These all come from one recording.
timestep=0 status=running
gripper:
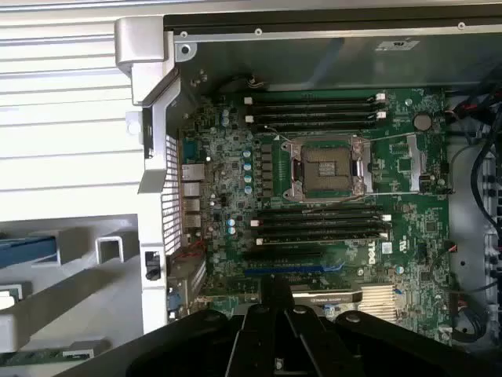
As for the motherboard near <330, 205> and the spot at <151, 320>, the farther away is the motherboard near <330, 205>.
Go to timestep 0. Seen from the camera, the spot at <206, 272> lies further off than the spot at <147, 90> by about 6 inches.
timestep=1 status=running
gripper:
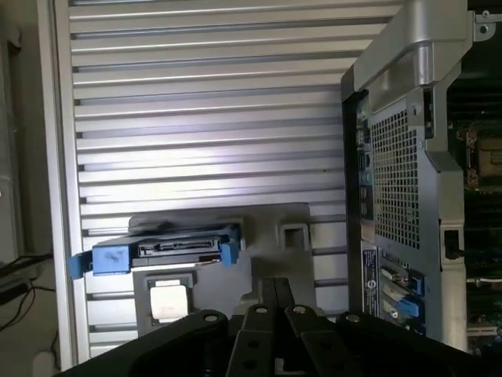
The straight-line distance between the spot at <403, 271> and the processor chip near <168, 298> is 10 inches.
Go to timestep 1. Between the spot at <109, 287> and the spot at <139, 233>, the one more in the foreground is the spot at <139, 233>.
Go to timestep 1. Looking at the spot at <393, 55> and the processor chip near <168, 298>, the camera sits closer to the spot at <393, 55>.
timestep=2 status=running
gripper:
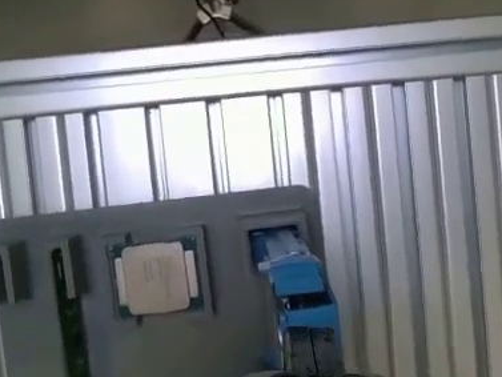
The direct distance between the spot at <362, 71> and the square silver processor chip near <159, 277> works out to 7 inches.
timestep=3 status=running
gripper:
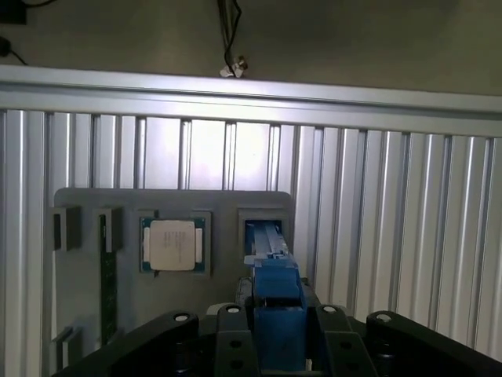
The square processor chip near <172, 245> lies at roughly 10 inches from the camera.
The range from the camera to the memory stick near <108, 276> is 10 inches.
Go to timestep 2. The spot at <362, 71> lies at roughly 13 inches from the camera.
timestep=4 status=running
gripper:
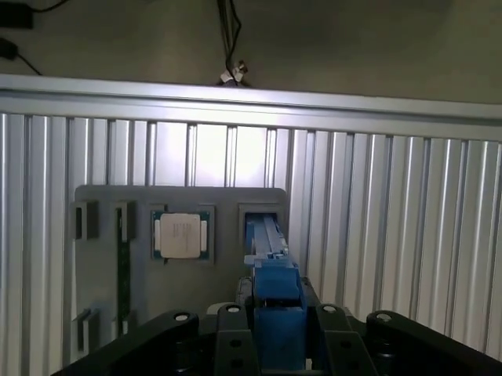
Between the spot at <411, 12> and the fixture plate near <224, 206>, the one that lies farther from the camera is the spot at <411, 12>.
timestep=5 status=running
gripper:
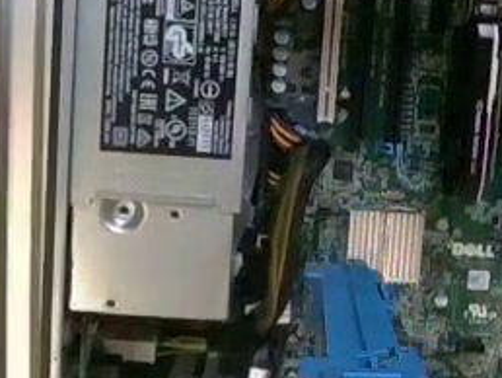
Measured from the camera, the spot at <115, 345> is 15 inches away.
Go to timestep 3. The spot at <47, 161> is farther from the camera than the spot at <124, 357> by 7 inches.
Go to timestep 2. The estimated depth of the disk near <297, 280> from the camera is 7 inches.
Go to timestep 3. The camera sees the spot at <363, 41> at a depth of 43 inches.
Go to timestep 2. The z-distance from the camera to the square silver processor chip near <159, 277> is 13 inches.
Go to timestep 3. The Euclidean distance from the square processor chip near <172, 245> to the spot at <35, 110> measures 7 inches.
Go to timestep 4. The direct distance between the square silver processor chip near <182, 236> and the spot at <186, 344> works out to 8 inches.
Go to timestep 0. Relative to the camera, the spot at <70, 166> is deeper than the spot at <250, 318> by 11 inches.
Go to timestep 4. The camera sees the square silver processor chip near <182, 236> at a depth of 11 inches.
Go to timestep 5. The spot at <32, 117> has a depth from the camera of 19 inches.
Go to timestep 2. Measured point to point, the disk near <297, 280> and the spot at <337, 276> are 7 inches apart.
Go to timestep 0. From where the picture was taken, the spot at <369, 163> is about 14 inches away.
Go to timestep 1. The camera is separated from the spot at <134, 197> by 15 inches.
